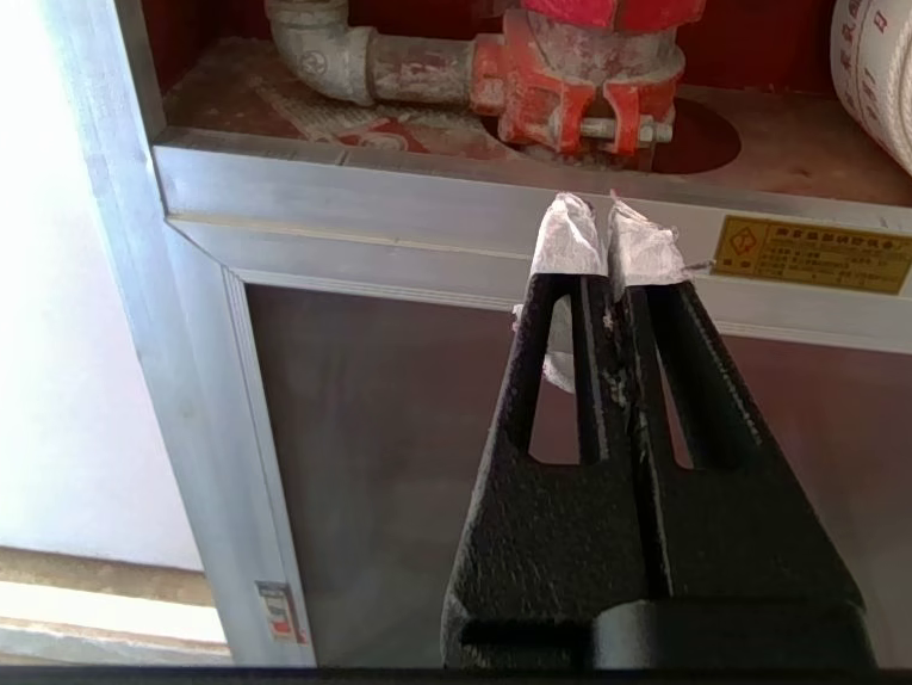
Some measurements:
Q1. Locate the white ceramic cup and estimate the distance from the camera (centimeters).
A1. not in the image

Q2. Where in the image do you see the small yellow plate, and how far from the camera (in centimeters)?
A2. (817, 253), 34.7 cm

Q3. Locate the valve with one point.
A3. (608, 4)

